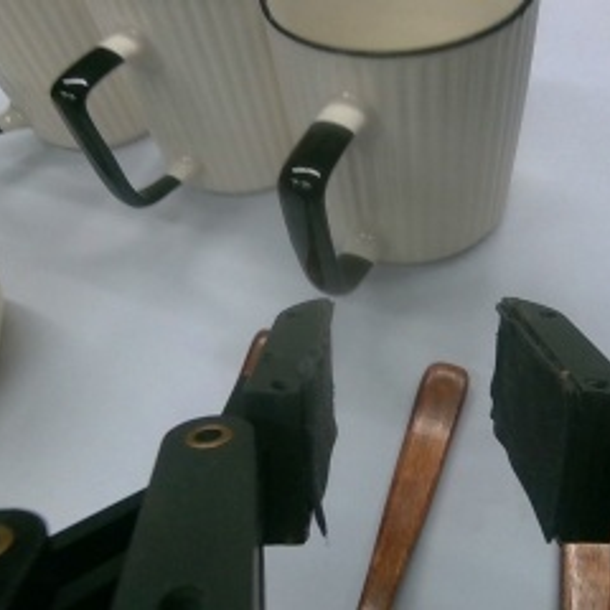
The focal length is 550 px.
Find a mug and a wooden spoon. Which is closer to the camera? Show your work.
Mug: pixel (400, 69), depth: about 14.7 cm
Wooden spoon: pixel (443, 387), depth: about 18.5 cm
Comparison: 14.7 < 18.5
Closer to the camera: mug
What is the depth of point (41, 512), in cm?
18.1
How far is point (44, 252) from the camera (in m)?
0.25
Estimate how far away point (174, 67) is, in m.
0.20
